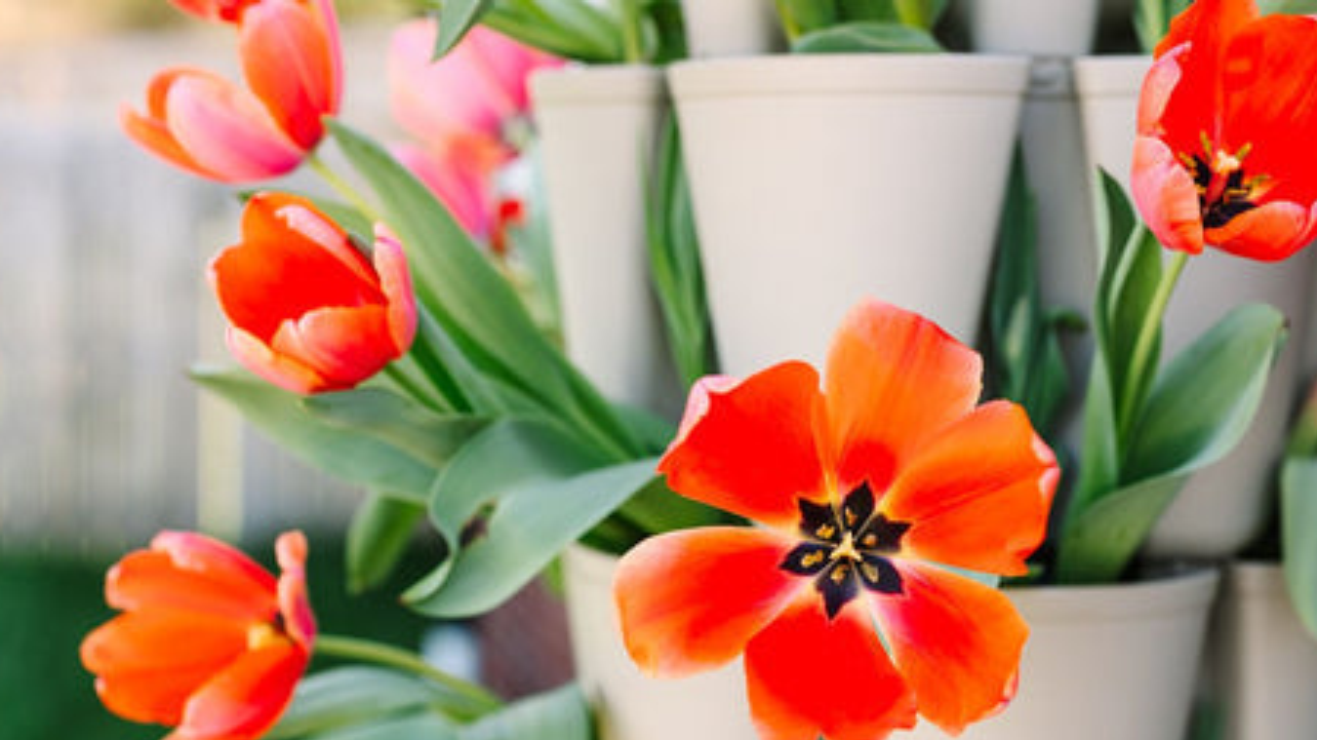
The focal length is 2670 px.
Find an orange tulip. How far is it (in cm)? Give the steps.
Position in the image: (850, 542)
Endpoints: (750, 706), (967, 349)
Apparent size = sqrt((967 - 750)**2 + (706 - 349)**2) = 418 px
Actual size ~ 10.8 cm
Depth = focal length * actual size / apparent size = 2670 * 10.8 / 418 = 69.0 cm
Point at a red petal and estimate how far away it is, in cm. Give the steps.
Position in the image: (894, 390)
Endpoints: (847, 489), (923, 320)
Apparent size = sqrt((923 - 847)**2 + (489 - 320)**2) = 185 px
Actual size ~ 4.8 cm
Depth = focal length * actual size / apparent size = 2670 * 4.8 / 185 = 69.3 cm
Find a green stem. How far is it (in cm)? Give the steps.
Position in the image: (1145, 352)
Endpoints: (1122, 454), (1177, 253)
Apparent size = sqrt((1177 - 1122)**2 + (454 - 253)**2) = 208 px
Actual size ~ 6.1 cm
Depth = focal length * actual size / apparent size = 2670 * 6.1 / 208 = 78.3 cm
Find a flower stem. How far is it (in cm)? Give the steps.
Position in the image: (408, 665)
Endpoints: (317, 636), (498, 700)
Apparent size = sqrt((498 - 317)**2 + (700 - 636)**2) = 192 px
Actual size ~ 6.6 cm
Depth = focal length * actual size / apparent size = 2670 * 6.6 / 192 = 91.8 cm
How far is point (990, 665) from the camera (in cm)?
68.4
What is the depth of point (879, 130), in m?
0.790
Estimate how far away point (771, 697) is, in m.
0.684
